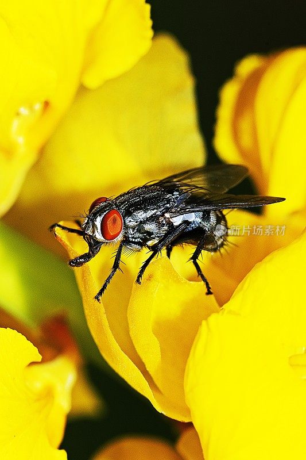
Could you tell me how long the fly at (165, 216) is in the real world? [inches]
0.5 inches
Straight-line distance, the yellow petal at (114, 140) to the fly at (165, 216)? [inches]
0.4 inches
